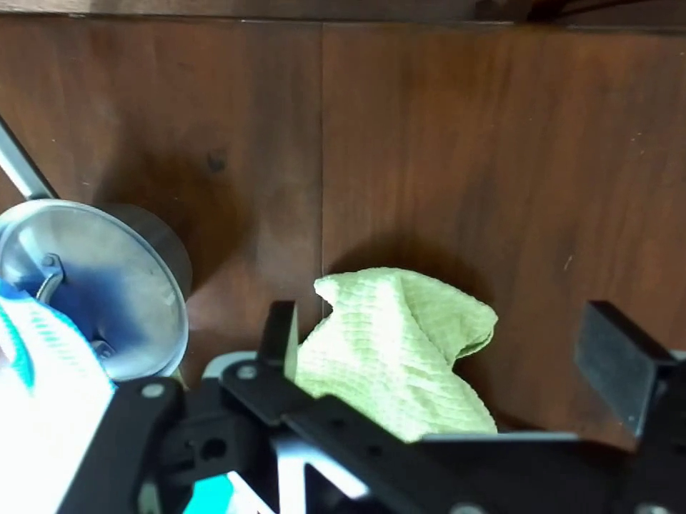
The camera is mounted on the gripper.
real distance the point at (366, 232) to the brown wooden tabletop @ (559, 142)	179 mm
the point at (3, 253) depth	452 mm
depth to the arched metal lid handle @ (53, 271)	442 mm
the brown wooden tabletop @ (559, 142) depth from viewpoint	424 mm
